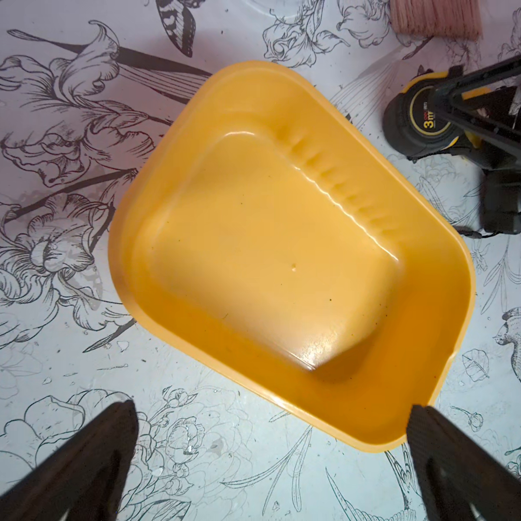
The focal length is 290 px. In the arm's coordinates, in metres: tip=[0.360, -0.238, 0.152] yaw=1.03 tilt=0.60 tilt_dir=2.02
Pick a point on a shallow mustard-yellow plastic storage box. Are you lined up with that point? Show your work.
Shallow mustard-yellow plastic storage box: at (286, 261)
Going straight down, the gripper lands at: (227, 351)
Gap right in the image ≈ 0.057 m
Gap up in the image ≈ 0.051 m
Image right, in the arm's axes = (cos(yaw), sin(yaw)) = (cos(1.03), sin(1.03)) = (0.515, 0.857)
Image up, in the arm's axes = (-sin(yaw), cos(yaw)) = (-0.857, 0.515)
Move = gap right · image right + gap up · image up = 0.057 · (0.515, 0.857) + 0.051 · (-0.857, 0.515) = (-0.014, 0.075) m
New position = tip + move = (0.360, -0.238) + (-0.014, 0.075) = (0.346, -0.163) m
Length of the move = √((-0.014)² + 0.075²) = 0.076 m
Lined up (within 0.02 m)? 0.076 ≥ 0.02, so no
